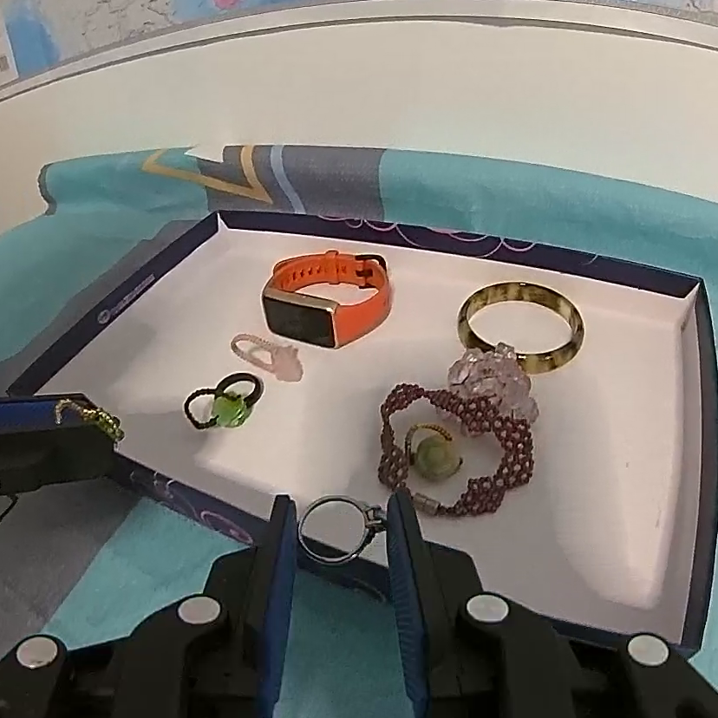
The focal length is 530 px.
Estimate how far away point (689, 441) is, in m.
0.179
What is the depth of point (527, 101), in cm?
28.0
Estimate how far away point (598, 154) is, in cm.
27.7
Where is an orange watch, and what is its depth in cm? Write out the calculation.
Position in the image: (317, 322)
Edges: (263, 292), (390, 305)
Size in the image = √((390 - 263)² + (305 - 292)²) = 128 px
Actual size ≈ 6.3 cm
Distance = focal length × actual size / size in the image = 530 × 6.3 / 128 = 26.1 cm
